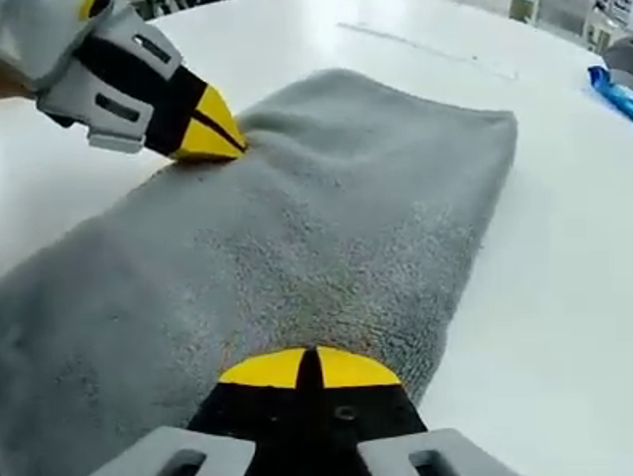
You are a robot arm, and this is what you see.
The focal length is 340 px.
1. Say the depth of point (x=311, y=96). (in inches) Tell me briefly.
The camera sees point (x=311, y=96) at a depth of 9.6 inches.
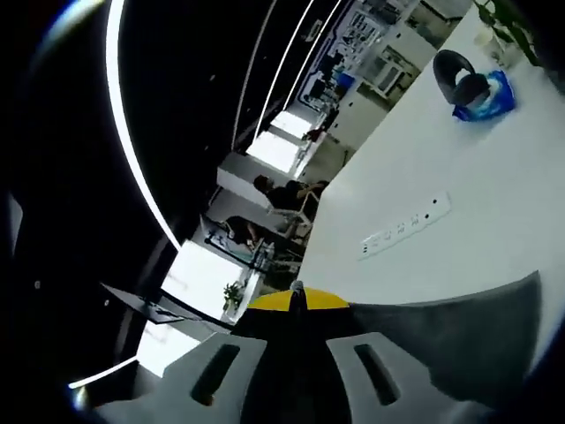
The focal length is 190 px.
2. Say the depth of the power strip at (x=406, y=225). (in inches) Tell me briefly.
The camera sees the power strip at (x=406, y=225) at a depth of 13.6 inches.
